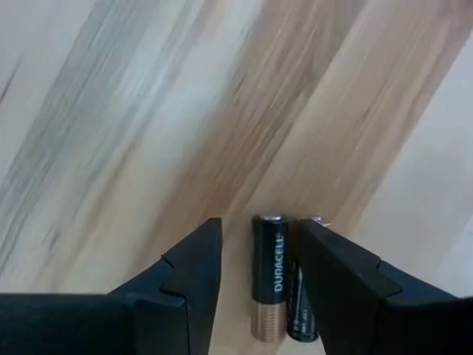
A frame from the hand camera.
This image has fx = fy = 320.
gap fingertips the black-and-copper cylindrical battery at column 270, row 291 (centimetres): 3
